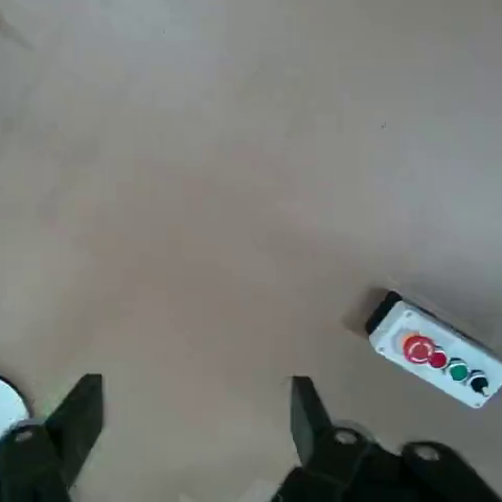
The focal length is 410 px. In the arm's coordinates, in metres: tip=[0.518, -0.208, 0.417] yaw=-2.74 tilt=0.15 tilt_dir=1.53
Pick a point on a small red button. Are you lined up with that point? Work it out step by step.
Small red button: at (419, 347)
Spot straight below the gripper: (239, 213)
Gap right in the picture ≈ 0.229 m
Gap up in the picture ≈ -0.154 m
Picture right, in the arm's axes = (cos(yaw), sin(yaw)) = (cos(-2.74), sin(-2.74)) = (-0.920, -0.391)
Picture up, in the arm's axes = (-sin(yaw), cos(yaw)) = (0.391, -0.920)
Move = gap right × picture right + gap up × picture up = 0.229 × (-0.920, -0.391) + (-0.154) × (0.391, -0.920) = (-0.271, 0.052) m
Target = tip + move = (0.518, -0.208) + (-0.271, 0.052) = (0.247, -0.156) m
Distance to move = √((-0.271)² + 0.052²) = 0.276 m
Lined up (within 0.02 m)? 0.276 ≥ 0.02, so no
